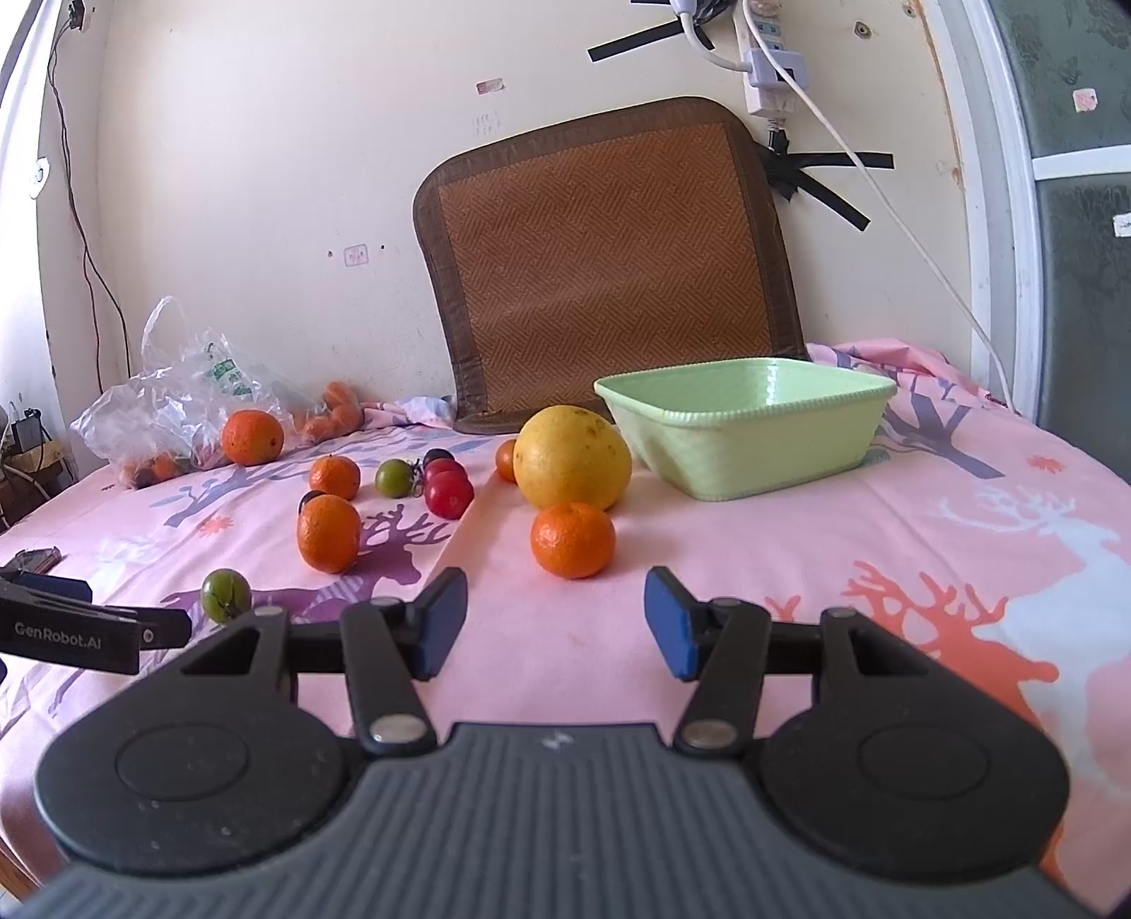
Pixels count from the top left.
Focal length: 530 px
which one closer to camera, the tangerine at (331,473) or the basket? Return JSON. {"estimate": "basket"}
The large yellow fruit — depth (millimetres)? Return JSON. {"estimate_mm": 268}
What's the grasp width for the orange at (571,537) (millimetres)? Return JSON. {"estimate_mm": 38}
